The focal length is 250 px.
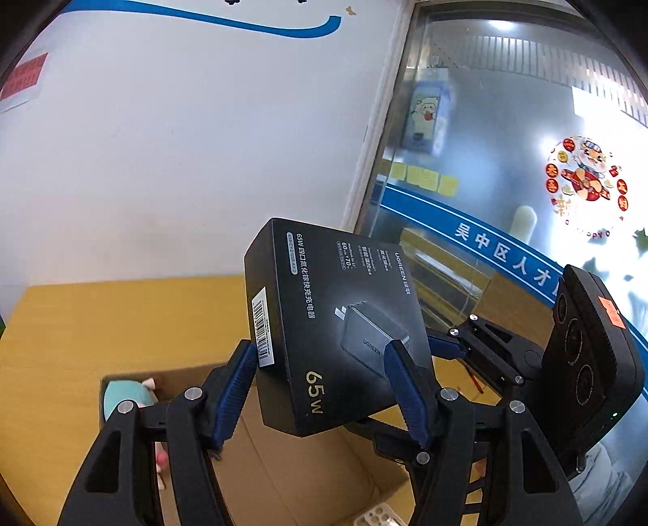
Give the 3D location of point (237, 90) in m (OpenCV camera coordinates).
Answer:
(-0.254, -0.578, 0.567)

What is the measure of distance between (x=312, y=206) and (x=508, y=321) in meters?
0.82

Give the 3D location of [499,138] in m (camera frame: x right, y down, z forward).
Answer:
(0.598, -0.470, 0.568)

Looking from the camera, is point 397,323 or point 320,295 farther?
point 397,323

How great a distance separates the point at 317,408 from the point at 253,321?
0.06 metres

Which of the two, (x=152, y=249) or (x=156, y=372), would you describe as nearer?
(x=156, y=372)

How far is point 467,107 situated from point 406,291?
3.048ft

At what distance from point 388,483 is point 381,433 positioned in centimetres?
36.2

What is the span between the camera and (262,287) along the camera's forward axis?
119mm

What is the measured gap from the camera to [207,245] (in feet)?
2.58

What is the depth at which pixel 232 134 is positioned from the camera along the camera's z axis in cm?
64.0

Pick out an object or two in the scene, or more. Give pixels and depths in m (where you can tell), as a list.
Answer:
- teal plush toy (125, 397)
- open cardboard carton (292, 465): 0.350 m
- yellow table (101, 323)
- black charger box (324, 316): 0.115 m

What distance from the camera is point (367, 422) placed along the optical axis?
11.6 centimetres

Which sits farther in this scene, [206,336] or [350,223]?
[350,223]

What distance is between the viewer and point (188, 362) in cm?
49.4

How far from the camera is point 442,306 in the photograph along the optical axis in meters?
0.84

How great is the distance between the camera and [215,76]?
507mm

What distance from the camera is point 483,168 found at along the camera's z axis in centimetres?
64.5
